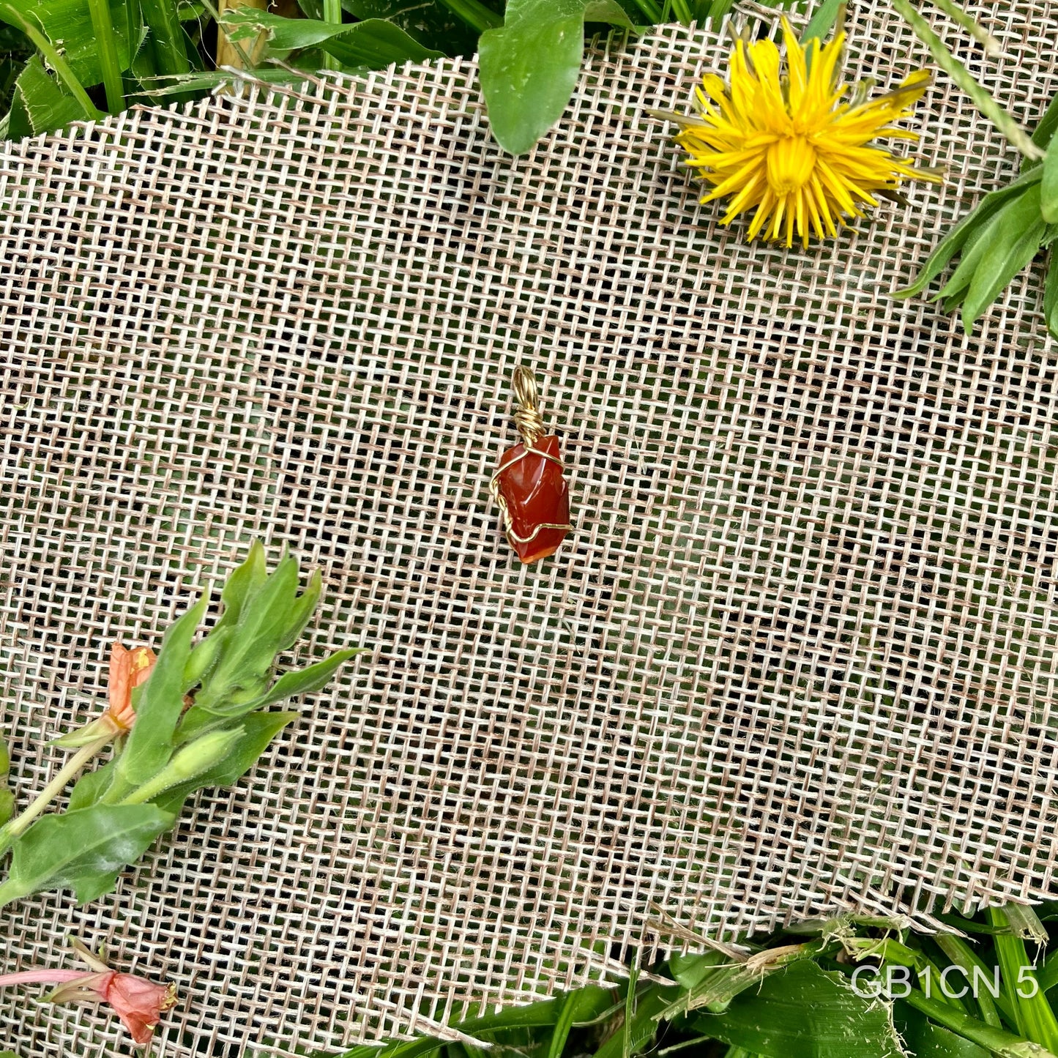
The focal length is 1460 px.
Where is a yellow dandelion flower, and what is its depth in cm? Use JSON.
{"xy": [798, 139], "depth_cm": 20.5}
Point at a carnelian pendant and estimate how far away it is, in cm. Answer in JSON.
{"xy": [531, 480], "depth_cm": 21.1}
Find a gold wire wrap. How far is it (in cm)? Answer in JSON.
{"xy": [529, 440], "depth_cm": 21.5}
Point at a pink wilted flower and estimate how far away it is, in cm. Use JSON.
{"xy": [116, 698], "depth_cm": 20.5}
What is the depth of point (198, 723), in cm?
19.9
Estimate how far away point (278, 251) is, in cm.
22.1
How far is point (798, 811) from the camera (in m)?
0.22
